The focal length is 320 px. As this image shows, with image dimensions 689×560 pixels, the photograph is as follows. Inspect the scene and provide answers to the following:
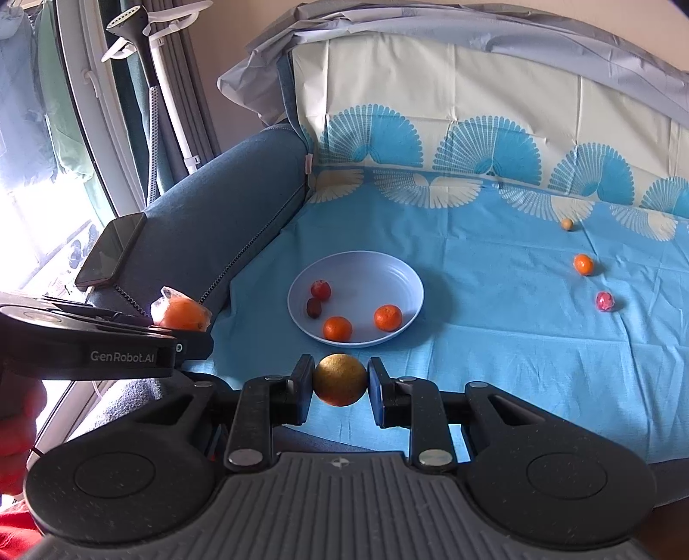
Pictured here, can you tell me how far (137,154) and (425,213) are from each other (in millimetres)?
929

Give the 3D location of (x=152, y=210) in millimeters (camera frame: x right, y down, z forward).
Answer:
(-317, -131, 463)

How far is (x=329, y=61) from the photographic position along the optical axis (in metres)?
0.657

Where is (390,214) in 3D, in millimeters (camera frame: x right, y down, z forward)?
(104, -159, 669)

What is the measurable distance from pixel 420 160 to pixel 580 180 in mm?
421

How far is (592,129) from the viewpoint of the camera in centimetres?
53.0

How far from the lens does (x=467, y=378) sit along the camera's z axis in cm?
36.0

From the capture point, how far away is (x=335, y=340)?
0.412 m

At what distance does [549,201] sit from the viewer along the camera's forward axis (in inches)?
24.59

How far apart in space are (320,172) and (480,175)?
1.333 ft

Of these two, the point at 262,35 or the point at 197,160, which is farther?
the point at 197,160

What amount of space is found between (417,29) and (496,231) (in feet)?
1.615

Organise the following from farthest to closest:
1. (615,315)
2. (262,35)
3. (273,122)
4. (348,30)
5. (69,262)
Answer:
(69,262) > (273,122) > (262,35) > (348,30) > (615,315)

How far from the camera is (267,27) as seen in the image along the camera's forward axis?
2.064 feet

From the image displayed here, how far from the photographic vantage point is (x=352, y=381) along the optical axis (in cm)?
12.5

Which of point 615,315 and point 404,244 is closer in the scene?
point 615,315

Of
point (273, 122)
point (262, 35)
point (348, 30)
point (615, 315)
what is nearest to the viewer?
point (615, 315)

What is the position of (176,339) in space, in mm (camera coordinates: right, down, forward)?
(-94, 29, 166)

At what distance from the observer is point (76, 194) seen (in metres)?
1.211

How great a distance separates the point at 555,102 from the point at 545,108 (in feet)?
0.110

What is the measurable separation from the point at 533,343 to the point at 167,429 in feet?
1.447

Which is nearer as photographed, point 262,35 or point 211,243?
point 211,243

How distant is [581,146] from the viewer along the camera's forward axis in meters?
0.563
